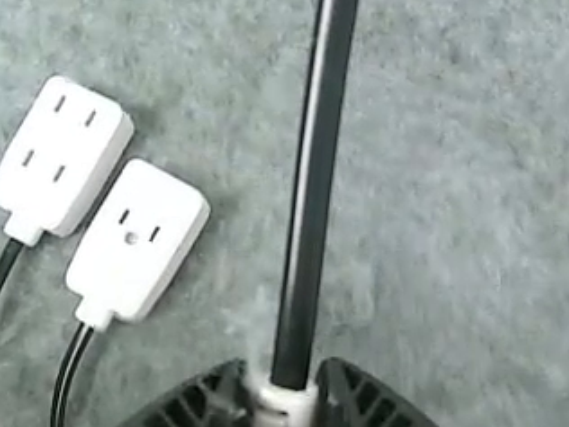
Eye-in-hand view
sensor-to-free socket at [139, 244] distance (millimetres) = 278
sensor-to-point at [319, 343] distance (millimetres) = 286
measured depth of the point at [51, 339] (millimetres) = 292
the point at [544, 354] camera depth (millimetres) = 277
